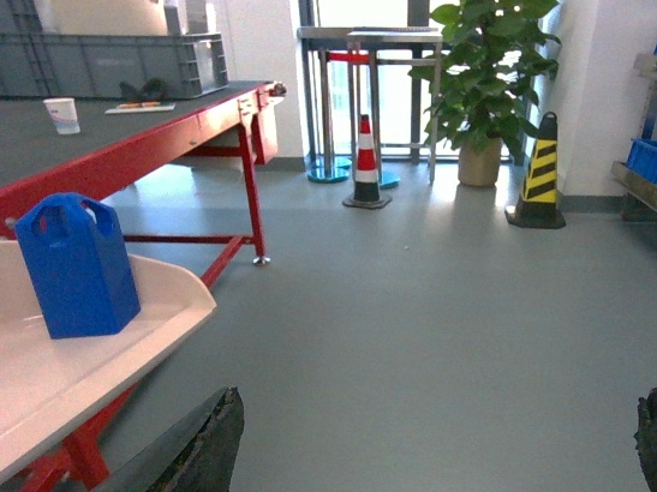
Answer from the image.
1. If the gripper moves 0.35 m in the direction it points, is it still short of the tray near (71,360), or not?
nope
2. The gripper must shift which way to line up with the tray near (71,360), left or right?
left
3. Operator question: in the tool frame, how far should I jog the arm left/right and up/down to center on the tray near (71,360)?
left: 0.202 m, down: 0.104 m
